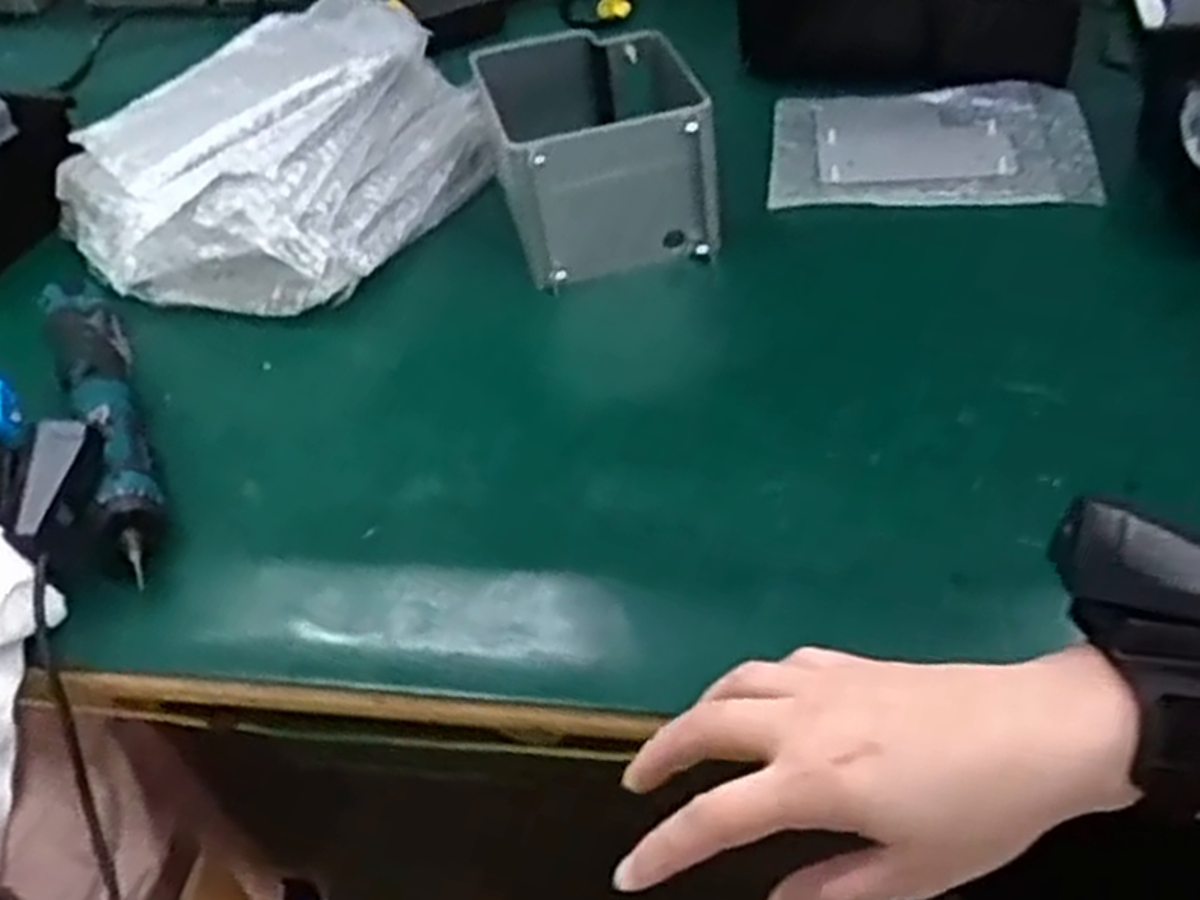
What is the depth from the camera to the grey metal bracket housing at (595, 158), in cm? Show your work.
Opposite edges: (576, 29), (621, 273)
Actual size parallel to the image plane: about 16.4 cm
Size in pixels = sqrt((621 - 576)^2 + (273 - 29)^2) = 248 px
Focal length: about 1210 px
Depth = focal length * actual size / size in pixels = 1210 * 16.4 / 248 = 80.0 cm
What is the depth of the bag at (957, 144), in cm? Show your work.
Opposite edges: (771, 148), (1093, 144)
Actual size parallel to the image plane: about 23.6 cm
Size in pixels = sqrt((1093 - 771)^2 + (148 - 144)^2) = 322 px
Depth = focal length * actual size / size in pixels = 1210 * 23.6 / 322 = 88.7 cm
